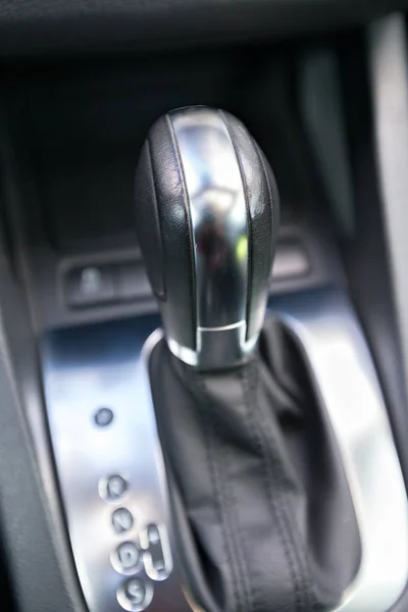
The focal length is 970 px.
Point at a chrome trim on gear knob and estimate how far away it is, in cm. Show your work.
Position in the image: (214, 239)
Endpoints: (204, 106), (224, 365)
Apparent size = sqrt((224 - 204)**2 + (365 - 106)**2) = 260 px
Real size ~ 9.2 cm
Depth = focal length * real size / apparent size = 970 * 9.2 / 260 = 34.3 cm
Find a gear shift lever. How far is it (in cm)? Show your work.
Position in the image: (207, 233)
Endpoints: (197, 106), (217, 367)
Apparent size = sqrt((217 - 197)**2 + (367 - 106)**2) = 262 px
Real size ~ 9.3 cm
Depth = focal length * real size / apparent size = 970 * 9.3 / 262 = 34.4 cm
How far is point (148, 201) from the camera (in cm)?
35.0
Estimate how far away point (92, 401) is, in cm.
42.5
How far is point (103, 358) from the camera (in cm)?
43.6
